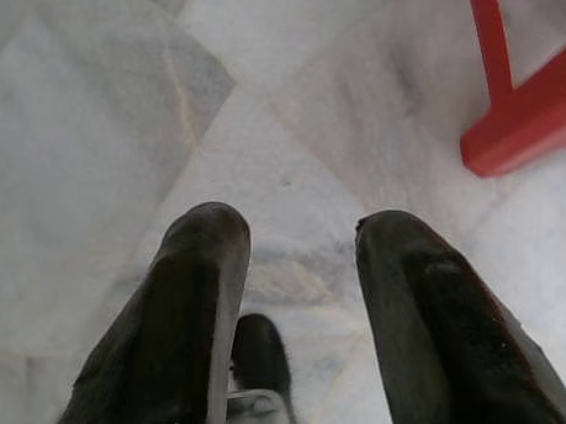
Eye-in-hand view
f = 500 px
The spot at pixel (313, 333) is how far from the camera? No need to be exact.
66 centimetres
Need depth of the spot at pixel (115, 200) from the camera. No need to be exact.
69 centimetres
Depth reading at the spot at pixel (102, 74)? No need to be exact.
70 centimetres
Any idea how far the spot at pixel (115, 200) is from the spot at pixel (413, 33)? No need to be exact.
47 centimetres
